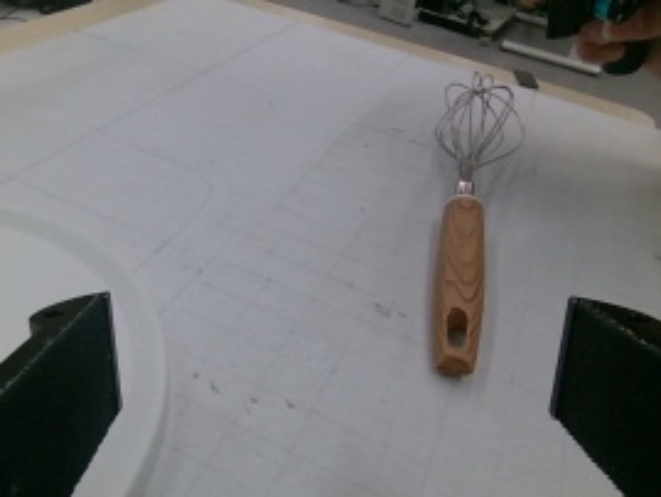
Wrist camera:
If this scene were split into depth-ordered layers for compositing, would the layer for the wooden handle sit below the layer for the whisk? No
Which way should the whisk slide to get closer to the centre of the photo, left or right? Left
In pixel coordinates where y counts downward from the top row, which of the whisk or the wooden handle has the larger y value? The wooden handle
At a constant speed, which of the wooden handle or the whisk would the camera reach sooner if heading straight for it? The wooden handle
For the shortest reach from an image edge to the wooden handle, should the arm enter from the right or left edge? Right
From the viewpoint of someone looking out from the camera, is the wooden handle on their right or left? Right
